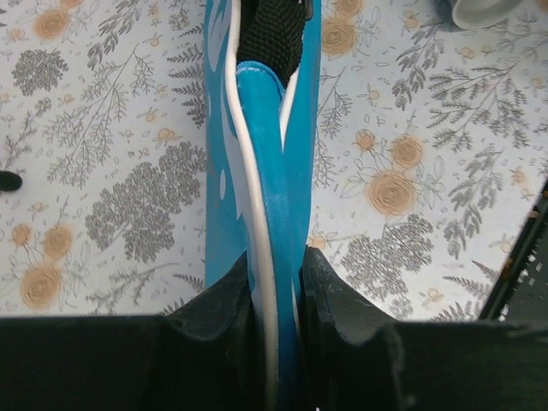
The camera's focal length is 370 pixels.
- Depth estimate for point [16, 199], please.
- approx. 36.8 cm
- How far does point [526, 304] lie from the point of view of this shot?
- approx. 28.1 cm
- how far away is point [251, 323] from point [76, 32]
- approx. 44.6 cm
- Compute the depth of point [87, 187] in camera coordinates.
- approx. 36.1 cm
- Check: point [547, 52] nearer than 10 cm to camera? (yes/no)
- no
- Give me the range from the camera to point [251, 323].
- approx. 8.4 cm
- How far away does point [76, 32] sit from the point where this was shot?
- approx. 41.2 cm
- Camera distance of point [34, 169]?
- approx. 37.4 cm
